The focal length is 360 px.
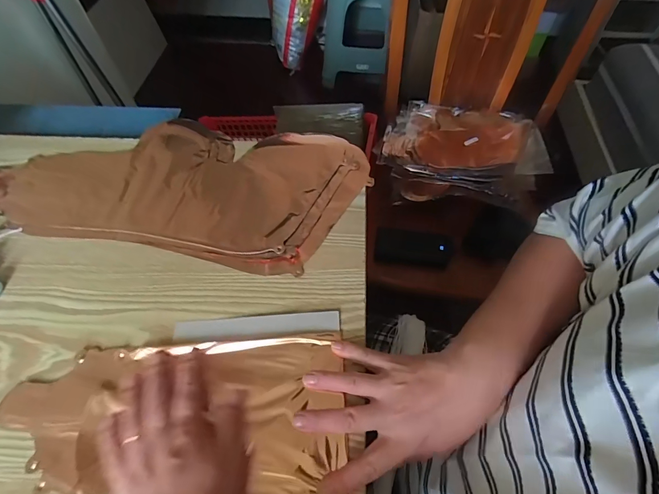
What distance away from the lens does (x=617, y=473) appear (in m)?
0.18

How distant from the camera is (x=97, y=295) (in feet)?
1.28

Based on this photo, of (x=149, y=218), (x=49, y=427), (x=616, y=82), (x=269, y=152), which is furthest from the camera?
(x=616, y=82)

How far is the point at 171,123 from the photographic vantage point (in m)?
0.53

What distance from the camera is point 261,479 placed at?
28.9cm

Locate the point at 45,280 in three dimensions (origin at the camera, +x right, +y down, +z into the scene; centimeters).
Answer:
(-30.7, 3.6, 40.2)

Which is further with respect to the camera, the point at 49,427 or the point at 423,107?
the point at 423,107

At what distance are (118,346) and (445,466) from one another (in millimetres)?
331

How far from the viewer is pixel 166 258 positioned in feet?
1.35

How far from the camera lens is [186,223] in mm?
435

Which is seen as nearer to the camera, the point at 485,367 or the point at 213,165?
the point at 485,367

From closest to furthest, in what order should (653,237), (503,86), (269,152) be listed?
1. (653,237)
2. (269,152)
3. (503,86)

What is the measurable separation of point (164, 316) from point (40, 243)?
0.19 meters

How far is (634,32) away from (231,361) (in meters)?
2.61

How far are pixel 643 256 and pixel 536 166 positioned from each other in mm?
593

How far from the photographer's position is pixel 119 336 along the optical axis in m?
0.36

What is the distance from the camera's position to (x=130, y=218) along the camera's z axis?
17.47 inches

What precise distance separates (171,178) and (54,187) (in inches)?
5.79

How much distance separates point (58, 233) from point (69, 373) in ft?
0.59

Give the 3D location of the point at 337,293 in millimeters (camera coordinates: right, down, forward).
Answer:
(9, 50, 378)

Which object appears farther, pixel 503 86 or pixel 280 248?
pixel 503 86

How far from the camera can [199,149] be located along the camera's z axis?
0.50m

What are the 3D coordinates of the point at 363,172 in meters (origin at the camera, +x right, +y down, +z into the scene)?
(0.044, -0.097, 0.469)
